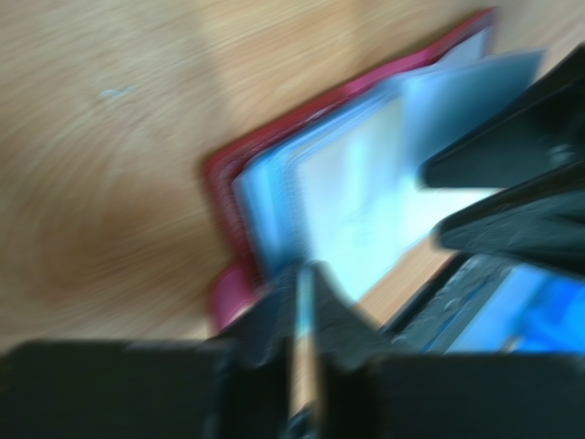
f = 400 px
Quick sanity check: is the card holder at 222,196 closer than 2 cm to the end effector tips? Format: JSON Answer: {"estimate": false}
